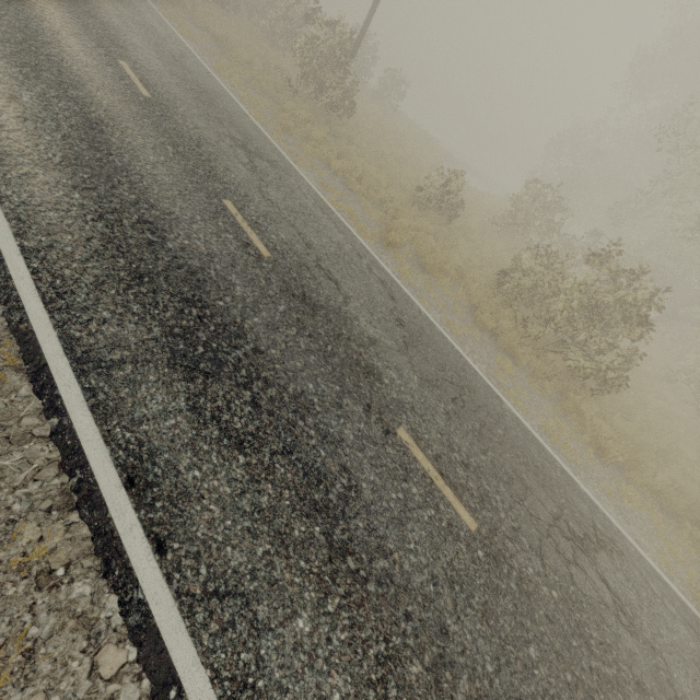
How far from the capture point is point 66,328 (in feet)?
13.4

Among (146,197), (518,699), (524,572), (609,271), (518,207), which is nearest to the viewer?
(518,699)

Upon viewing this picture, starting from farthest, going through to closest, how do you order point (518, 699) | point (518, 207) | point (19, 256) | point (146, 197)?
point (518, 207)
point (146, 197)
point (19, 256)
point (518, 699)

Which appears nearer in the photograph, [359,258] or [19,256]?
[19,256]

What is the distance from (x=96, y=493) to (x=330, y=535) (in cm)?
240

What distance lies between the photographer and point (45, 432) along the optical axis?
3473mm

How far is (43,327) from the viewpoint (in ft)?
13.1

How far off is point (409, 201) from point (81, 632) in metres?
15.3

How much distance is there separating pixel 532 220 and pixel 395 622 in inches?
754

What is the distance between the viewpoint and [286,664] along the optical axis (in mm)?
3125

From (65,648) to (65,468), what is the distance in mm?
1442

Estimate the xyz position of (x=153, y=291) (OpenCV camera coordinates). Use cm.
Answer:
(-280, -83, 499)

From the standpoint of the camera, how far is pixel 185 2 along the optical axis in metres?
16.7

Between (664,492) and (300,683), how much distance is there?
10.2 metres

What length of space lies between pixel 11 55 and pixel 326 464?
1009 centimetres

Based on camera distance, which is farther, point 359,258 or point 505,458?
point 359,258

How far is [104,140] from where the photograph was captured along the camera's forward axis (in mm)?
6648

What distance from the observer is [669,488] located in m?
9.53

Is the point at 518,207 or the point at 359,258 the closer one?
the point at 359,258

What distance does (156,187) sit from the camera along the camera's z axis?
6.50m

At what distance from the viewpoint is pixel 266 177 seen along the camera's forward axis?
907cm

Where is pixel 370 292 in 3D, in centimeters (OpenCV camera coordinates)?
(46, -131, 796)

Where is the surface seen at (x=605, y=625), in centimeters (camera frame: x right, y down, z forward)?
(373, 402, 511)
